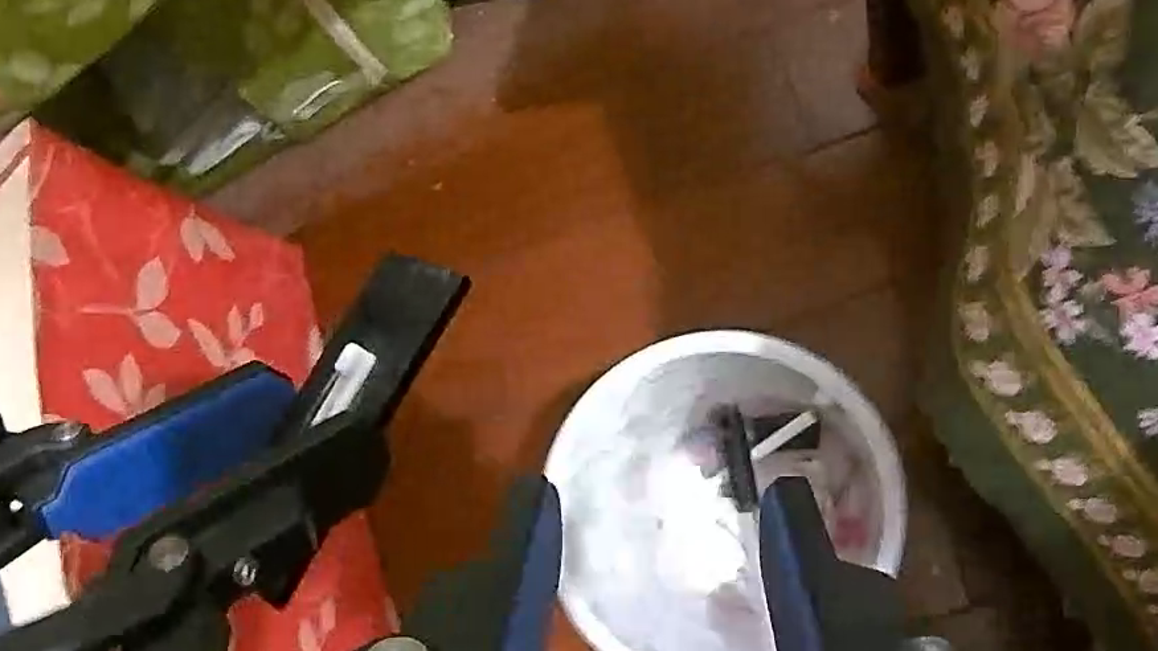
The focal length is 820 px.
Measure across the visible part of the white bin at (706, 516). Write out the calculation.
Actual size ~ 18.9 cm
Edge pixels: (590, 649), (837, 369)
Size in the image = sqrt((837 - 590)**2 + (649 - 369)**2) = 373 px
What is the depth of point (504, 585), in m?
0.09
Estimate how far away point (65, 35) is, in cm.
42.1
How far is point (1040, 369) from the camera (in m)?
0.20
